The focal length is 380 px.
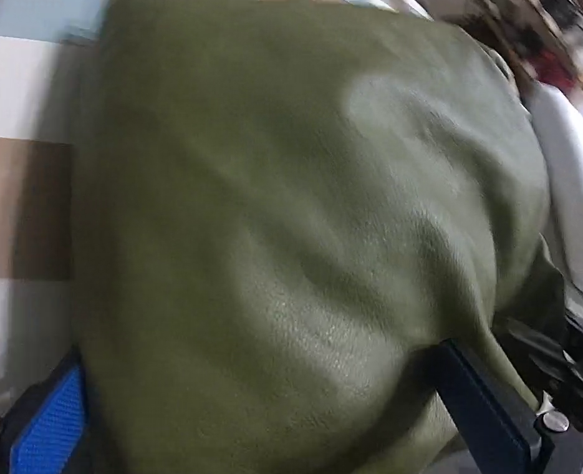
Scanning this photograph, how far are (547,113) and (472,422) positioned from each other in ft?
2.00

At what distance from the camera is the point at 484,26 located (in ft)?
4.37

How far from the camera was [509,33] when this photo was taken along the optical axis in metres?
1.19

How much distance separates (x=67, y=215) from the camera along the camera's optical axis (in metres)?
0.14

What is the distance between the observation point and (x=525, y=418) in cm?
7.2

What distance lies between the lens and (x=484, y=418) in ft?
0.27

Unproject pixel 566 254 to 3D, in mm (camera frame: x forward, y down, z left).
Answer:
(461, 25, -406)

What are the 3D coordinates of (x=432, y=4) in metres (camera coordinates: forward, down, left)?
(1.717, -1.257, -0.785)

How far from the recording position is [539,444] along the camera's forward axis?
6.3 cm

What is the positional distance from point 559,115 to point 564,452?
622 millimetres

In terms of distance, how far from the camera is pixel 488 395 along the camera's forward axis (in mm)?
84

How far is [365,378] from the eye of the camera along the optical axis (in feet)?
0.34

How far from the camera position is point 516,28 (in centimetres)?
117.4

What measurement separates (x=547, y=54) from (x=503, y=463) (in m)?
1.56

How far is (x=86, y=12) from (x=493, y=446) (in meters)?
0.26

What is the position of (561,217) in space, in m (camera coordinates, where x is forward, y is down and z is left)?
(0.472, -0.028, -0.404)
